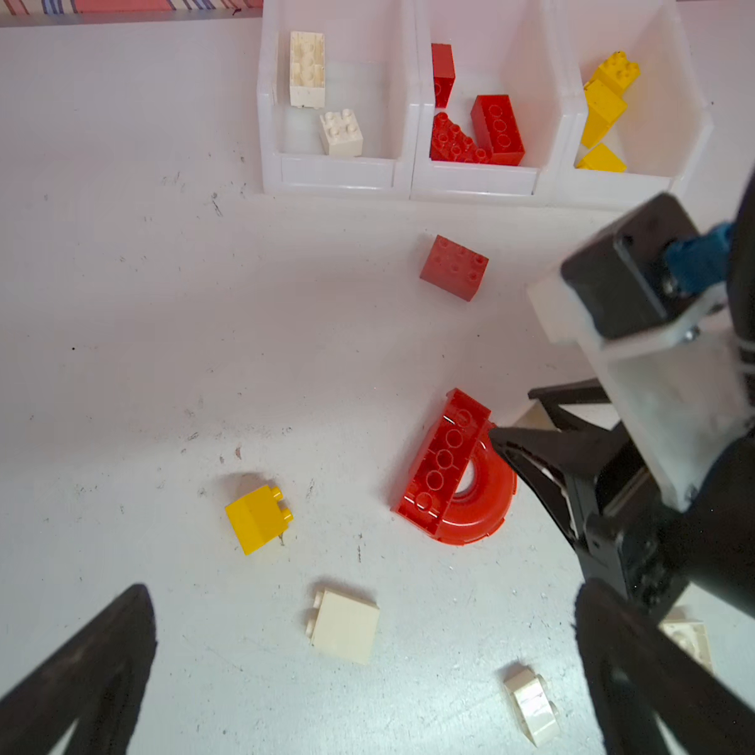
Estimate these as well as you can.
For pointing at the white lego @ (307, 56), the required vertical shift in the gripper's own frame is up.
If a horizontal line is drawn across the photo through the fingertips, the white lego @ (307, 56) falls above it.
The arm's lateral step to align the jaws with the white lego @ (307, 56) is 46mm left.
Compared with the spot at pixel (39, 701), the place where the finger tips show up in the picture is higher.
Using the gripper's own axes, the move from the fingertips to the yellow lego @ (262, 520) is 62mm left, 116mm down and 140mm forward.
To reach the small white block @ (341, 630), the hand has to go left.
